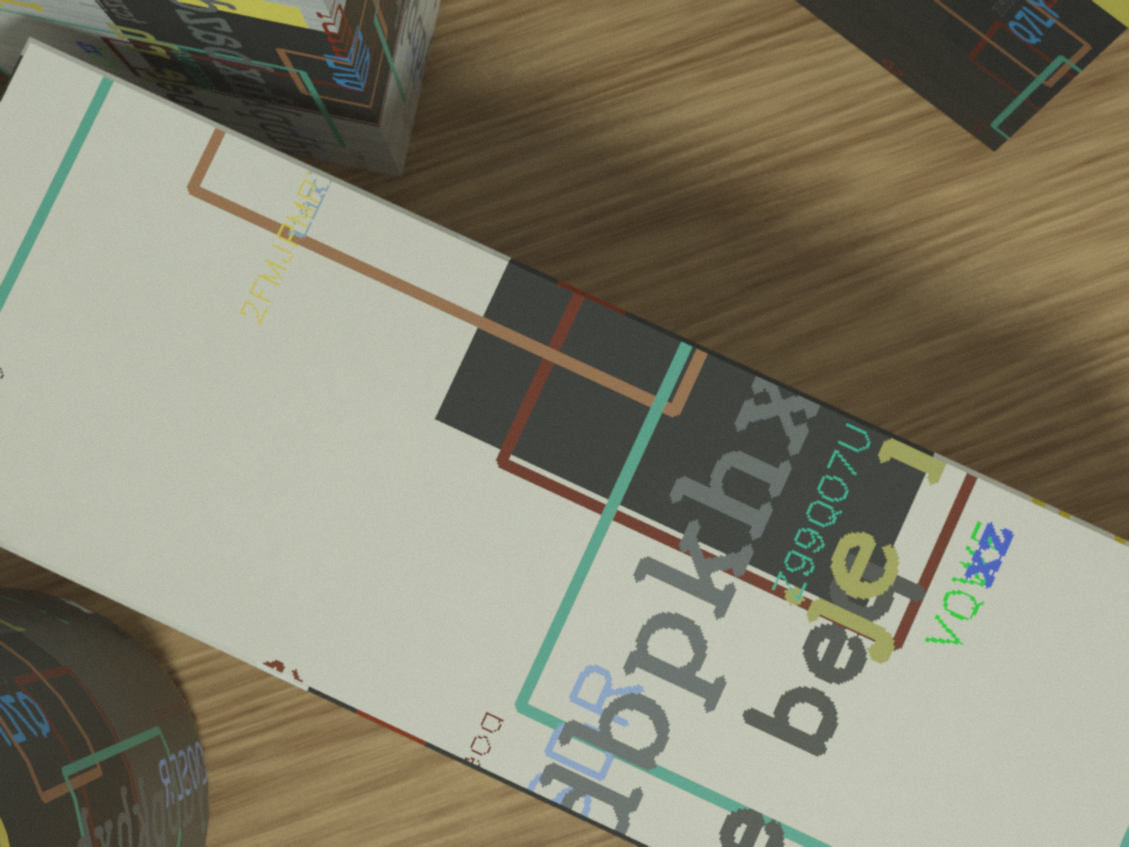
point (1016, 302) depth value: 29.4 centimeters
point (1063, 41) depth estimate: 24.1 centimeters
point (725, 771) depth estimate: 22.1 centimeters
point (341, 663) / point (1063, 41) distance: 13.4 centimeters
